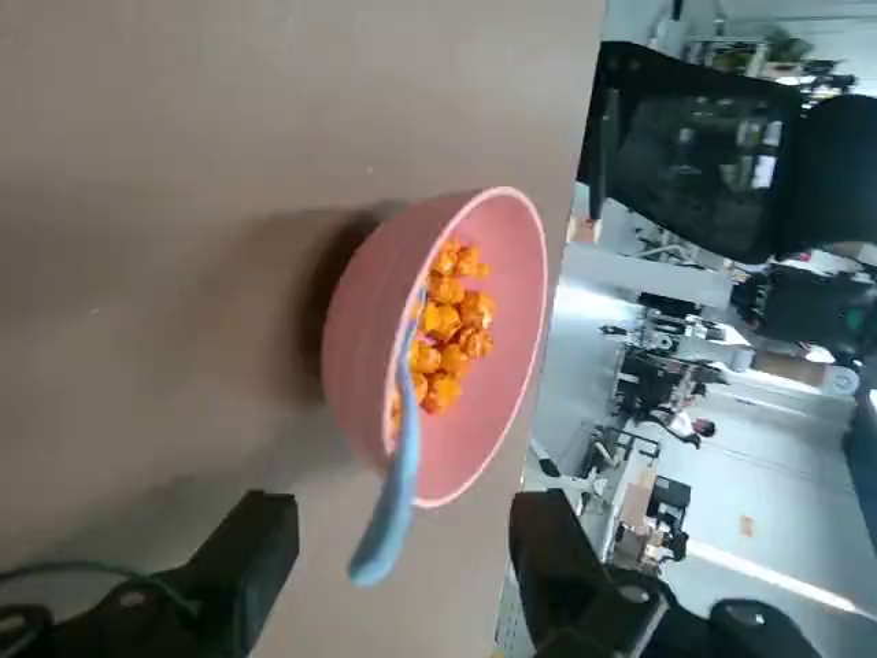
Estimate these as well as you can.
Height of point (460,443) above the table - 4.5 cm.
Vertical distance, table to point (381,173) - 0.0 cm.
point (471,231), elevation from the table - 2.9 cm.
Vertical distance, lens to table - 13.9 cm.
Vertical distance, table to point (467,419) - 4.1 cm.
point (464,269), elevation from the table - 2.9 cm.
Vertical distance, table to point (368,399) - 4.7 cm.
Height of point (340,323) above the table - 2.7 cm.
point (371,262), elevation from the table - 3.0 cm.
